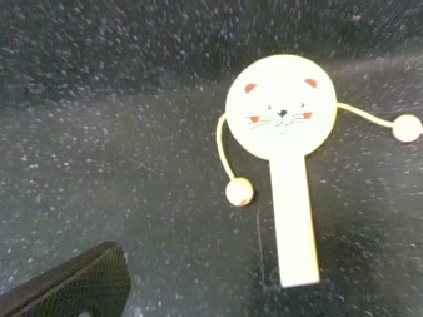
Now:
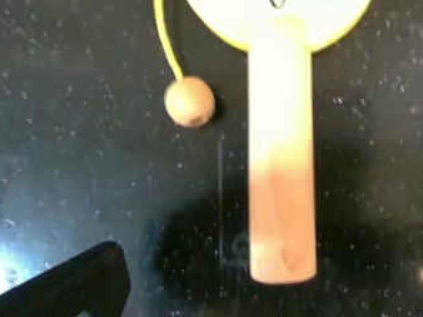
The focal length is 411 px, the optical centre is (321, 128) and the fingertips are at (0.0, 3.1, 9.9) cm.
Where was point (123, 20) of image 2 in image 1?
[198, 151]
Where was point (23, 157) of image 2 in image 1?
[144, 237]
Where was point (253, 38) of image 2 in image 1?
[271, 153]
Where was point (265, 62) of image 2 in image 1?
[280, 165]
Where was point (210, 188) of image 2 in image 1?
[254, 242]
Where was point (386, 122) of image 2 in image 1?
[353, 190]
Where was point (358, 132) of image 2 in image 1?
[337, 198]
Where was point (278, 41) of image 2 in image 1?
[285, 152]
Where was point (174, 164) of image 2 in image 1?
[232, 230]
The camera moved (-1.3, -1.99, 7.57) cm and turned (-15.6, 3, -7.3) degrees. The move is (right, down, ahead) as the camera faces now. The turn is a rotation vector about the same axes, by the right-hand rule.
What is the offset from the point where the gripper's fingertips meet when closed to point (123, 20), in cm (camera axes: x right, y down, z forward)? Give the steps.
Match in image 1: (198, 151)
Lens distortion: small
With the camera's turn undone = (198, 151) rotated by (15.6, -3, 7.3) degrees = (176, 19)
Disparity in x = 176 − 123 = 53 px
Pixels from centre = 176 − 321 = -145 px
Depth = (focal length × move right − pixels from centre × move ahead) ÷ disparity = (411 × (-1.3) − (-145) × 7.57) ÷ 53 = (-534.3 − (-1097.65)) ÷ 53 = 563.35 ÷ 53 = 10.6 cm
Right of the camera = (x − centre x) × depth ÷ focal length = (123 − 321) × 10.6 ÷ 411 = -5.1 cm
Down from the camera = (y − centre y) × depth ÷ focal length = (20 − 128) × 10.6 ÷ 411 = -2.8 cm
From the fingertips = (right, down, depth) − fingertips = (-5.1, -2.8, 10.6) − (0.0, 3.1, 9.9) = (-5.1, -5.9, 0.7) cm
Between the fingers? no
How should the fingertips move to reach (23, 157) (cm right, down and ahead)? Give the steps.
Match in image 1: (144, 237)
Lens distortion: small
With the camera's turn undone = (144, 237) rotated by (15.6, -3, 7.3) degrees = (118, 100)
Disparity in x = 118 − 23 = 95 px
Pixels from centre = 118 − 321 = -203 px
Depth = (focal length × move right − pixels from centre × move ahead) ÷ disparity = (411 × (-1.3) − (-203) × 7.57) ÷ 95 = (-534.3 − (-1536.71)) ÷ 95 = 1002.41 ÷ 95 = 10.6 cm
Right of the camera = (x − centre x) × depth ÷ focal length = (23 − 321) × 10.6 ÷ 411 = -7.7 cm
Down from the camera = (y − centre y) × depth ÷ focal length = (157 − 128) × 10.6 ÷ 411 = 0.7 cm
From the fingertips = (right, down, depth) − fingertips = (-7.7, 0.7, 10.6) − (0.0, 3.1, 9.9) = (-7.7, -2.4, 0.7) cm
Between the fingers? no
